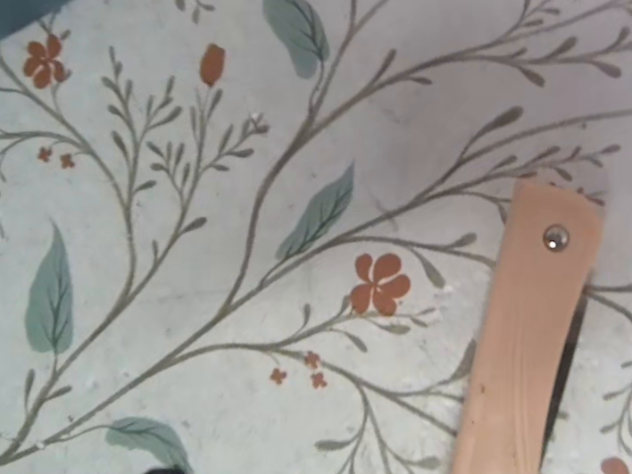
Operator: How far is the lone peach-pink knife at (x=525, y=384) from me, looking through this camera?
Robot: The lone peach-pink knife at (x=525, y=384) sits about 13.5 cm away.
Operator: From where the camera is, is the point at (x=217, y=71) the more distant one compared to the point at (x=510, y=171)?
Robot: yes
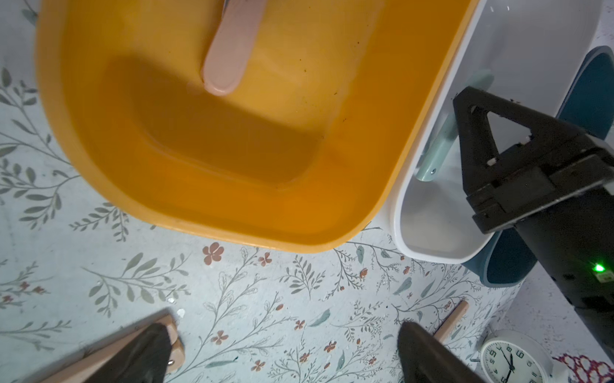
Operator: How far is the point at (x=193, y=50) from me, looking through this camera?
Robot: The point at (x=193, y=50) sits about 13.6 cm away.
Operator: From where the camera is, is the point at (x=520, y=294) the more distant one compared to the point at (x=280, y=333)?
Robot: yes
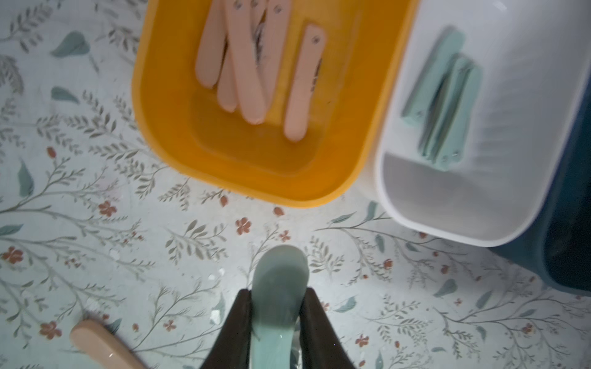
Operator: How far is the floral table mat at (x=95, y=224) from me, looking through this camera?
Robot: The floral table mat at (x=95, y=224) sits about 19.5 cm away.
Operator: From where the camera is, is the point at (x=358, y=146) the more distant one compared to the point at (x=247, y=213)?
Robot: no
